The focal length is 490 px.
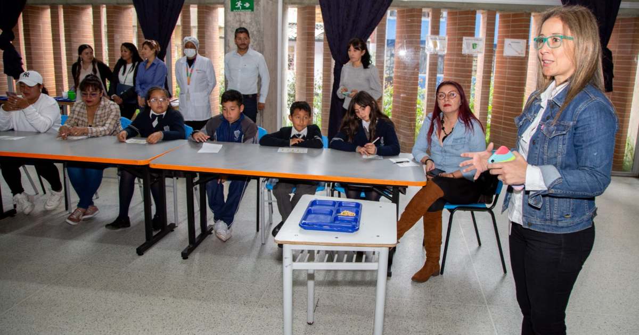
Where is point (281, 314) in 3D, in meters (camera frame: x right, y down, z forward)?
(-0.20, 0.78, 2.62)

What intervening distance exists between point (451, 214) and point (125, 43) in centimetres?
422

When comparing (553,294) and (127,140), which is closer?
(553,294)

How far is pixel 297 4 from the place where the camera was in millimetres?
5598

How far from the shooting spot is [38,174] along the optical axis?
14.3 ft

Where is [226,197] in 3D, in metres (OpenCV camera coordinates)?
(-0.87, 0.28, 4.58)

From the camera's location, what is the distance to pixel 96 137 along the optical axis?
3.75 m

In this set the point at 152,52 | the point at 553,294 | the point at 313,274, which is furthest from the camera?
the point at 152,52

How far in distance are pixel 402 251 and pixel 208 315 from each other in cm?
149

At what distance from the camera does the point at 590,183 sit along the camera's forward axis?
139 centimetres

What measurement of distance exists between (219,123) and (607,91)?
409cm

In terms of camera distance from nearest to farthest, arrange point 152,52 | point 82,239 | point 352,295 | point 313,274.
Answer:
point 313,274
point 352,295
point 82,239
point 152,52

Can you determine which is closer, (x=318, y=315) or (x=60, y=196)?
(x=318, y=315)

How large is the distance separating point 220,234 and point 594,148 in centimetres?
269

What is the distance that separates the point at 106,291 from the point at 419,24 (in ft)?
13.9

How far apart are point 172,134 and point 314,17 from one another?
8.36 ft

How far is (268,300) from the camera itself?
2783 millimetres

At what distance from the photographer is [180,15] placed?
19.4 ft

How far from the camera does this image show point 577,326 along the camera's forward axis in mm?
2582

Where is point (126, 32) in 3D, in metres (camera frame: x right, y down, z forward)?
(-2.44, -1.71, 6.23)

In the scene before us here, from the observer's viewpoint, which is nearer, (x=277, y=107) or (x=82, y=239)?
(x=82, y=239)

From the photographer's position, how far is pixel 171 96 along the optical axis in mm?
6219

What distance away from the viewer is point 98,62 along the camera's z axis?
5816 millimetres
